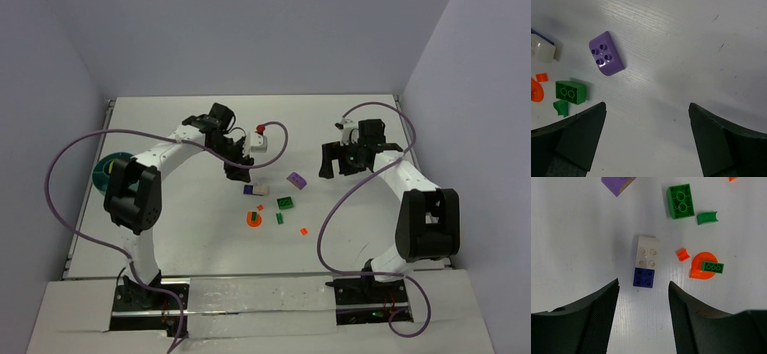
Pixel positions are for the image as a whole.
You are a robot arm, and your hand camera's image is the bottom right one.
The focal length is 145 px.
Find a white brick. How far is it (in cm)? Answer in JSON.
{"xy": [648, 251], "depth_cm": 20.6}
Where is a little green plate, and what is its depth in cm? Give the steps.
Position in the image: (712, 266)
Opposite edges: (701, 265), (723, 269)
Size in the image = √((723 - 701)² + (269 - 265)²) = 22 px
True size ≈ 3.5 cm
Distance from the camera = focal length · true size / size in the image = 145 · 3.5 / 22 = 23.1 cm
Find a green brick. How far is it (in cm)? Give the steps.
Position in the image: (680, 201)
Opposite edges: (677, 185), (682, 218)
Size in the image = √((682 - 677)² + (218 - 185)²) = 33 px
True size ≈ 4.7 cm
Distance from the camera = focal length · true size / size in the image = 145 · 4.7 / 33 = 20.7 cm
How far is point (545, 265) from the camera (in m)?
0.222
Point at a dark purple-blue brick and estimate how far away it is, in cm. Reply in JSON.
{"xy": [644, 277], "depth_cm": 22.8}
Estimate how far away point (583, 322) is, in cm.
7.2
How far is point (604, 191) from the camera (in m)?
0.220
